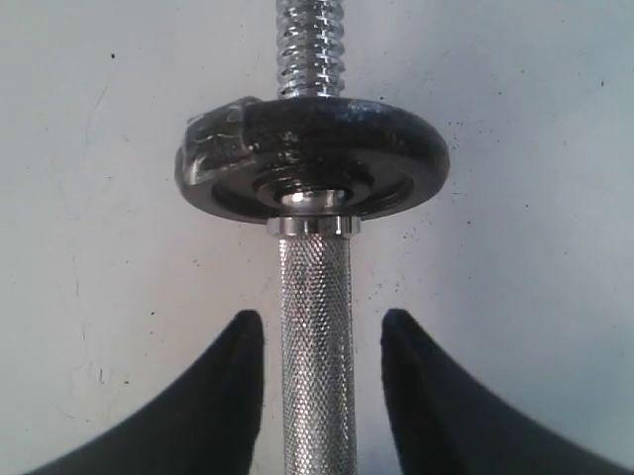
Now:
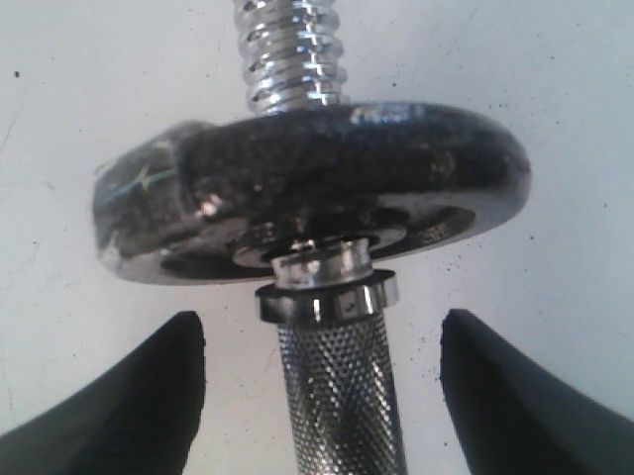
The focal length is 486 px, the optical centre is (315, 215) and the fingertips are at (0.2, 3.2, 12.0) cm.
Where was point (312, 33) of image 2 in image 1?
[325, 55]
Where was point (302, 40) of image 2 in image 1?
[318, 59]
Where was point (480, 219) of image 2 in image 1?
[417, 187]
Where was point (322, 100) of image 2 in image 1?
[326, 97]
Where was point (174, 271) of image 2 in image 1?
[216, 200]
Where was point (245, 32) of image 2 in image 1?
[282, 49]
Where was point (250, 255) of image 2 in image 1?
[268, 191]
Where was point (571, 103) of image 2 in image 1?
[508, 128]
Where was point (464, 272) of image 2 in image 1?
[416, 241]
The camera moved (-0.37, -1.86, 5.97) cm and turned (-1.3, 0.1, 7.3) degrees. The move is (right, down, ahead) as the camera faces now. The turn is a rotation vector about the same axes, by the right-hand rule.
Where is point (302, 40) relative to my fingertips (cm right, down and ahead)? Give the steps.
Match in image 1: (318, 59)
Lens distortion: small
Without the rotation = (318, 59) rotated by (1.3, -0.1, -7.3) degrees = (296, 48)
Disparity in y = 48 − 40 = 8 px, too small to triangulate
Depth by eye ≈ 10.0 cm
Right of the camera = (x − centre x) × depth ÷ focal length = (302 − 315) × 10.0 ÷ 486 = -0.3 cm
Down from the camera = (y − centre y) × depth ÷ focal length = (40 − 215) × 10.0 ÷ 486 = -3.6 cm
From the fingertips = (right, down, depth) − fingertips = (-0.3, -3.6, 10.0) − (0.2, 3.2, 12.0) = (-0.5, -6.8, -2.0) cm
Would the fingertips close on that exact spot? no
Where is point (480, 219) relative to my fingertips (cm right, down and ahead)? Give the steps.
Match in image 1: (417, 187)
Lens distortion: small
Without the rotation = (417, 187) rotated by (1.3, -0.1, -7.3) degrees = (411, 163)
Disparity in x = 411 − 480 = -69 px
Pixels from centre = 411 − 315 = 96 px
Depth = (focal length × move right − pixels from centre × move ahead) ÷ disparity = (486 × (-0.37) − 96 × 5.97) ÷ (-69) = (-179.82 − 573.12) ÷ (-69) = -752.94 ÷ (-69) = 10.9 cm
Right of the camera = (x − centre x) × depth ÷ focal length = (480 − 315) × 10.9 ÷ 486 = 3.7 cm
Down from the camera = (y − centre y) × depth ÷ focal length = (219 − 215) × 10.9 ÷ 486 = 0.1 cm
From the fingertips = (right, down, depth) − fingertips = (3.7, 0.1, 10.9) − (0.2, 3.2, 12.0) = (3.5, -3.1, -1.1) cm
Would the fingertips close on that exact spot? no
